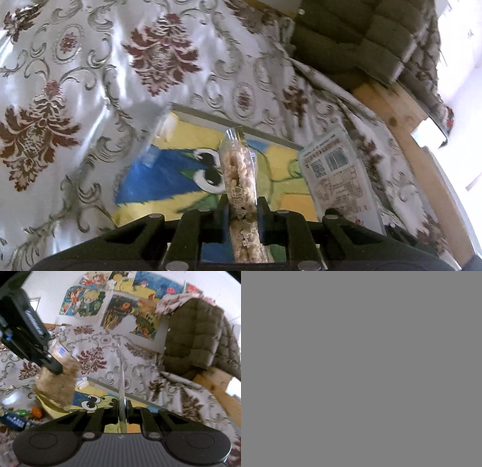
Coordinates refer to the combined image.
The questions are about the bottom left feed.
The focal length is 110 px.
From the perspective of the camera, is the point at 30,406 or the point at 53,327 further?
the point at 53,327

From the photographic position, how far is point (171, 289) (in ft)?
2.634

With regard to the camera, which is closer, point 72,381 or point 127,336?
point 72,381

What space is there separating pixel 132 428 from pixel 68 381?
0.657ft

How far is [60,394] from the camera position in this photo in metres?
0.163

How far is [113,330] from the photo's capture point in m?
1.013

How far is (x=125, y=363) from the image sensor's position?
0.581 meters

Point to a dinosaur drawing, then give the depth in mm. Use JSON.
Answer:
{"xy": [91, 402], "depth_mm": 363}

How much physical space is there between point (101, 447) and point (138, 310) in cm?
111.2

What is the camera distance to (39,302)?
96.5cm

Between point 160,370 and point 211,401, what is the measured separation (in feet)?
1.505

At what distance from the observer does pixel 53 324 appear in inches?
31.41

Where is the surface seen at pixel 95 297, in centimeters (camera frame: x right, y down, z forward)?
(-27.0, -80.9, 91.7)

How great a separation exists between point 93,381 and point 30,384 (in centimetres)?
25.4

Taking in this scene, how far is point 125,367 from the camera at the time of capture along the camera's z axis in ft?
1.850

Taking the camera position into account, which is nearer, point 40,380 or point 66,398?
point 40,380

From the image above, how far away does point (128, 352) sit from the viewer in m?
0.635

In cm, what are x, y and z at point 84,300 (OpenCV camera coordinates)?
(-39.3, -79.2, 93.7)
